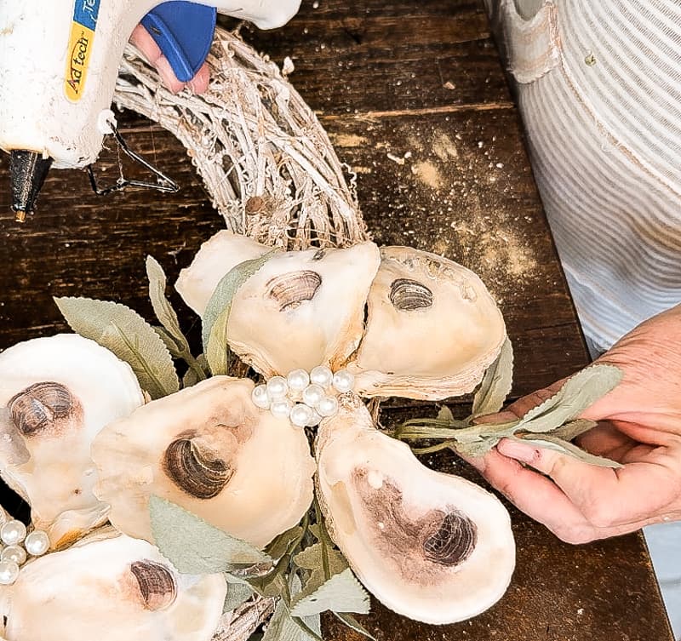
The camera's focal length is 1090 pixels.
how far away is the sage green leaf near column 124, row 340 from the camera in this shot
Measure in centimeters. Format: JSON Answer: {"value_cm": 46.3}
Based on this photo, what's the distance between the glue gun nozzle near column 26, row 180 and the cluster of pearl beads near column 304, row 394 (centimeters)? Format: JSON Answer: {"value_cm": 14.9}
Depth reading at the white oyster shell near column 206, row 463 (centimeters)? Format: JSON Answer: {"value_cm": 43.1}
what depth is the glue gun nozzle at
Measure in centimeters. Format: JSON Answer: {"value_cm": 46.1}
